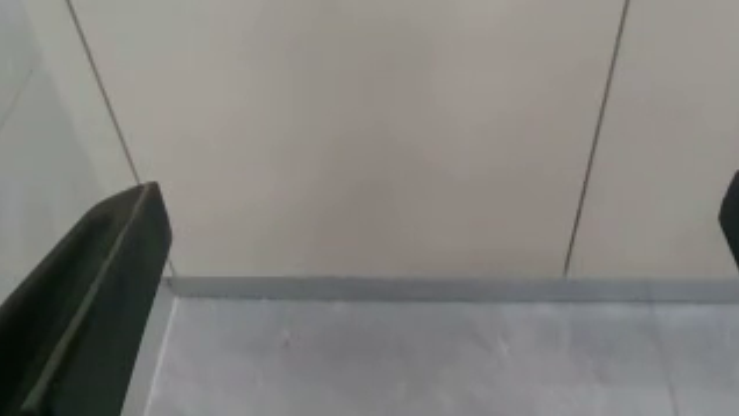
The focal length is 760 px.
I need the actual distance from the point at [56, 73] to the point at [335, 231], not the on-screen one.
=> Roughly 26.3 cm in a straight line.
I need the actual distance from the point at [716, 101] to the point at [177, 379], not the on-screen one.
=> Roughly 56.3 cm in a straight line.
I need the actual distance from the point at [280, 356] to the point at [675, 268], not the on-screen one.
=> Roughly 39.7 cm in a straight line.
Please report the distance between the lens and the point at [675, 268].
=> Roughly 70.0 cm from the viewpoint.
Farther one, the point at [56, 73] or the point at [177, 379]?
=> Looks like the point at [177, 379].
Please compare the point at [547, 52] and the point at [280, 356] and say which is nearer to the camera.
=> The point at [547, 52] sits closer.
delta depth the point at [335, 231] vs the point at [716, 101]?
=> Around 15.3 cm, I think.
